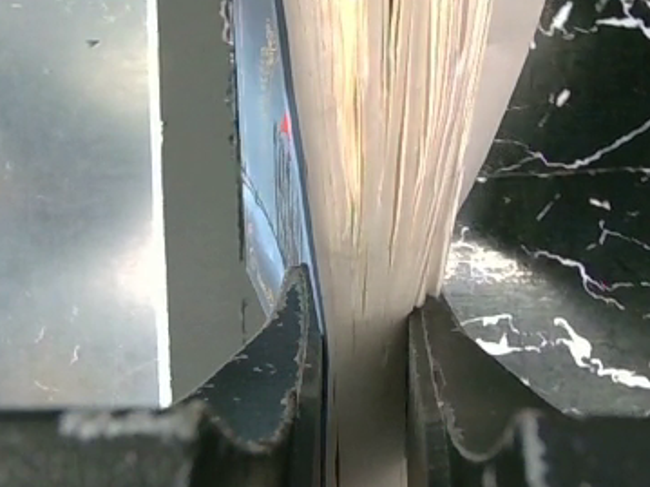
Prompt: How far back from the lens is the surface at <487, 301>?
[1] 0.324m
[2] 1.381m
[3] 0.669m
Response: 1

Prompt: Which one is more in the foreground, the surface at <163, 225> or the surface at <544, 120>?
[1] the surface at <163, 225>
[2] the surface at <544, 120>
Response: 2

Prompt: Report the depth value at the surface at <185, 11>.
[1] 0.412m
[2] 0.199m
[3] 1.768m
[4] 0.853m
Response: 1

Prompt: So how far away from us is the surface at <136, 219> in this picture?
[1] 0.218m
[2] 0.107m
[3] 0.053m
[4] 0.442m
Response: 4

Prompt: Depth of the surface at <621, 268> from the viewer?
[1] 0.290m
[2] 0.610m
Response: 1

